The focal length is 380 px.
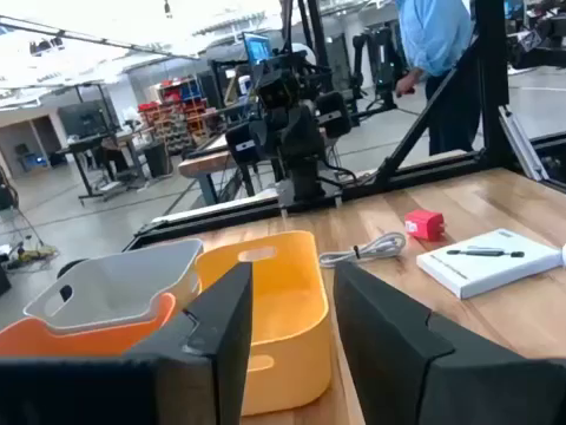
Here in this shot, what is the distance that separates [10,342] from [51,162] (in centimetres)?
545.8

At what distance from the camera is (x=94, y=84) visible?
458.5 centimetres

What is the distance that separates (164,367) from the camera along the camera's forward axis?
3.5 cm

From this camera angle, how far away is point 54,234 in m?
3.89

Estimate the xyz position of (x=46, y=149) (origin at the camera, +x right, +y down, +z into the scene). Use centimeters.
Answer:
(-313.2, -83.4, 488.2)

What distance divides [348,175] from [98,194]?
446.8cm

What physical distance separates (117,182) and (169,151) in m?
0.77

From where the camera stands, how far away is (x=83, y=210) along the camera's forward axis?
443.0cm

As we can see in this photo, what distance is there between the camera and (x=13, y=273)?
3667 mm

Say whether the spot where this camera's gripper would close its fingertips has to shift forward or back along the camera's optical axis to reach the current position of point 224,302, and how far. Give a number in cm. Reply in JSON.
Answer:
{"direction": "back", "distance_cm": 3.2}

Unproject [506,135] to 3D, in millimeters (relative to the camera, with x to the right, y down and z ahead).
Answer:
(399, -138, 698)

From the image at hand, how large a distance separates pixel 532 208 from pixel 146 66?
4.91m

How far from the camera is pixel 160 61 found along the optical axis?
464.9 centimetres

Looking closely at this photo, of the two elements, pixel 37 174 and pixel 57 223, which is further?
pixel 37 174

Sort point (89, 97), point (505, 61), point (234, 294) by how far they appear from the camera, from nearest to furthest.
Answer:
point (234, 294), point (505, 61), point (89, 97)

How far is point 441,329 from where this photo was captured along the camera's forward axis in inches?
2.72

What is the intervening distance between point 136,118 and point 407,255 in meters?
4.88

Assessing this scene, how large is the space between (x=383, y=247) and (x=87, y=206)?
15.559 feet

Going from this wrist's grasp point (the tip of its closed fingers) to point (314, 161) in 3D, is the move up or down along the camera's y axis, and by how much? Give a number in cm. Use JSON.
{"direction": "up", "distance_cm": 11.8}

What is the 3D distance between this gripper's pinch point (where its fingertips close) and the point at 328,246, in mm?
483

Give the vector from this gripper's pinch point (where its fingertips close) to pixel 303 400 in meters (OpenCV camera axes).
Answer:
(0.012, 0.135, 0.203)

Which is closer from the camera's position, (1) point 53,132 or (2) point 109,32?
(2) point 109,32

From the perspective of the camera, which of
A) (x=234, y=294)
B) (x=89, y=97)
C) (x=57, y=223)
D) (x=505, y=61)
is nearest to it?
(x=234, y=294)

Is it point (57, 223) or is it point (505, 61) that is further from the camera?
point (57, 223)

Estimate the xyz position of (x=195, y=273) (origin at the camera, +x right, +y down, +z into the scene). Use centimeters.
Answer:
(-10.5, 7.2, 44.9)

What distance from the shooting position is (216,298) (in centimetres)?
7.9

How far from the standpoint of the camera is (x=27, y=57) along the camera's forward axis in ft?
14.33
